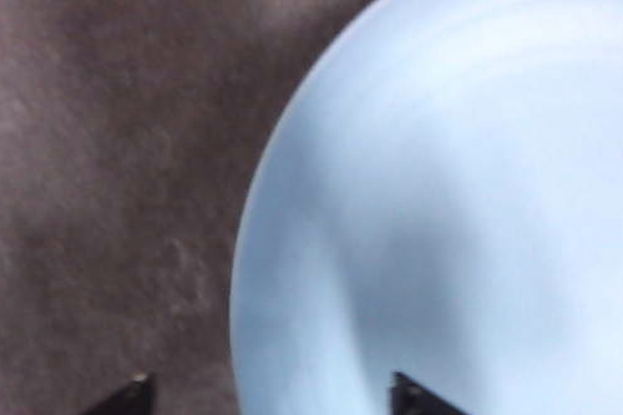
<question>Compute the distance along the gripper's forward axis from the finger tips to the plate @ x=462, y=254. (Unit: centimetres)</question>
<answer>3.7</answer>
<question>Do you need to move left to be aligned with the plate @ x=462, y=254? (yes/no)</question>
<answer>No.</answer>
